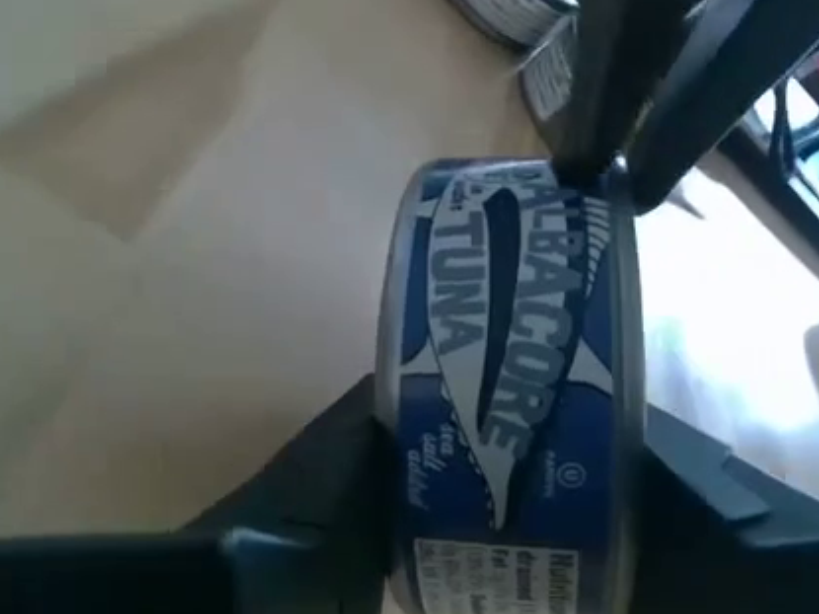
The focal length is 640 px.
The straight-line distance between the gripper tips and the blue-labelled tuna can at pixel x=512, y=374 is 3.0 centimetres.
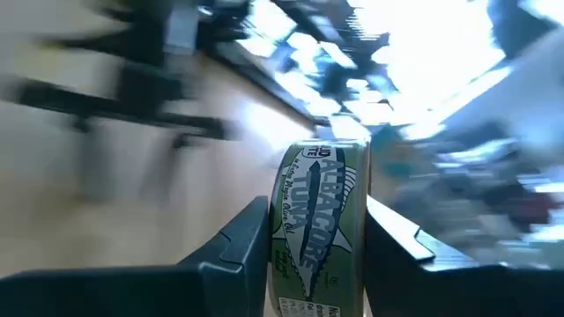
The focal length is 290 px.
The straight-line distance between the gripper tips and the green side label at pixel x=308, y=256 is 2.9 centimetres.
